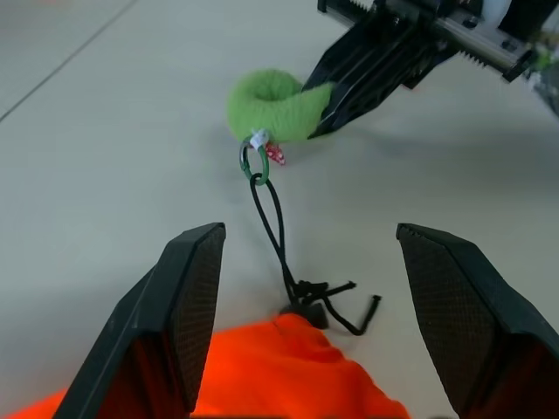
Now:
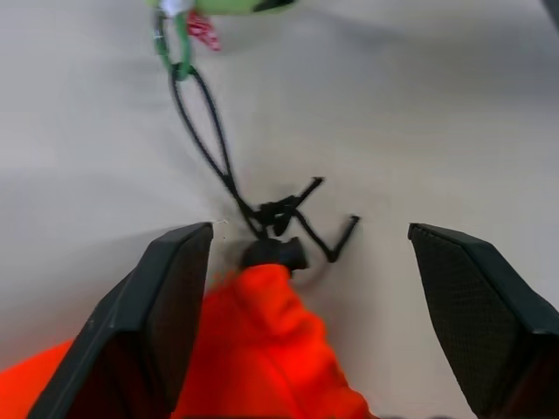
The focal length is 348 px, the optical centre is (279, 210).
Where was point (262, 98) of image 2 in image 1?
[314, 197]
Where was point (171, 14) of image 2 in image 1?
[256, 147]
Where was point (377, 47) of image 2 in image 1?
[407, 159]
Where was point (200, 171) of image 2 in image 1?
[267, 247]
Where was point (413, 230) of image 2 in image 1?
on the gripper
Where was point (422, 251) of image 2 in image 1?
on the gripper
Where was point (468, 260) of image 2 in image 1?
on the gripper
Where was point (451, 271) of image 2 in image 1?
on the gripper
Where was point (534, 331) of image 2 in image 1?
on the gripper
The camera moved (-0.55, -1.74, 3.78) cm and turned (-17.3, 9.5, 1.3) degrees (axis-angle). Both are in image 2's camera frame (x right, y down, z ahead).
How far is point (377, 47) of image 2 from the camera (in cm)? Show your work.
Match in image 1: (407, 159)
Lens distortion: small
Without the rotation = (407, 159) rotated by (17.3, -9.5, -1.3) degrees = (351, 46)
Shift in x = 351 - 377 = -26 px
Pixels from centre = 351 - 279 = 72 px
Depth = (focal length × move right - pixels from centre × move ahead) / shift = (348 × (-0.55) - 72 × 3.78) / (-26) = (-191.4 - 272.16) / (-26) = -463.56 / (-26) = 17.8 cm
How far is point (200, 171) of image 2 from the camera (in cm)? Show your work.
Match in image 1: (267, 247)
Lens distortion: small
Without the rotation = (267, 247) rotated by (17.3, -9.5, -1.3) degrees = (207, 141)
Shift in y = 141 - 171 = -30 px
Pixels from centre = 141 - 210 = -69 px
Depth = (focal length × move down - pixels from centre × move ahead) / shift = (348 × (-1.74) - (-69) × 3.78) / (-30) = (-605.52 - (-260.82)) / (-30) = -344.7 / (-30) = 11.5 cm
